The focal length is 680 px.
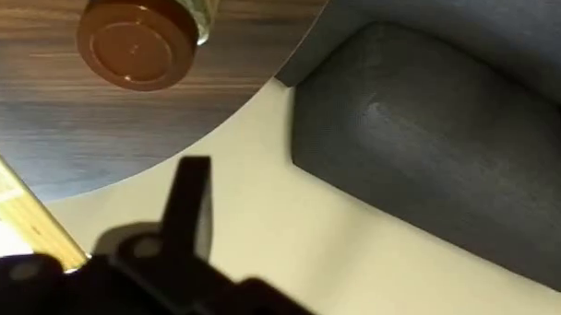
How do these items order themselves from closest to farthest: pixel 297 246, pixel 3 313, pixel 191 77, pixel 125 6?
pixel 3 313 < pixel 125 6 < pixel 191 77 < pixel 297 246

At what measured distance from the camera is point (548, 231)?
1.283 m

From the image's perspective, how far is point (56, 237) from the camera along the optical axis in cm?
38.7

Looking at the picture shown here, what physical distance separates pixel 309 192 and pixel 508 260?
0.438 meters

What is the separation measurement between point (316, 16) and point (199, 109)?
10.7cm

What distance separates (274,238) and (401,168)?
26.6 cm

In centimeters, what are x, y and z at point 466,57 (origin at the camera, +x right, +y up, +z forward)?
(33.7, 18.3, 122.5)

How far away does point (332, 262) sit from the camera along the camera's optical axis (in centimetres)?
129.4

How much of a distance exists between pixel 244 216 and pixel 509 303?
0.601 metres

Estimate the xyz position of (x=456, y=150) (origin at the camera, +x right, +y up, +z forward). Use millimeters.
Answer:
(299, 13, 1163)

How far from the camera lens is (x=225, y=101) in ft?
1.374

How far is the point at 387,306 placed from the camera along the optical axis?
4.321 feet

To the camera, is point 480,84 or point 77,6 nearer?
point 77,6

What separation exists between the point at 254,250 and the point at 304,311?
116.0cm

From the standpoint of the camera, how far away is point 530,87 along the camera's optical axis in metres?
1.275

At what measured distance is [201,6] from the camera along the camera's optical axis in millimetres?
258

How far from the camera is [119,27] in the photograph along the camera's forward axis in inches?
9.37

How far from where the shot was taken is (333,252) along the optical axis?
1300mm

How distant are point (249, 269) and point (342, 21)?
475mm

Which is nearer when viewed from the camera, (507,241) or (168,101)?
(168,101)

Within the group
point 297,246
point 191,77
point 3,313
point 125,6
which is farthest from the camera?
point 297,246

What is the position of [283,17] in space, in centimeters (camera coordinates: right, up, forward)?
(0.2, 7.6, 36.3)

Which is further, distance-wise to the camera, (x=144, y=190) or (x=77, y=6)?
(x=144, y=190)
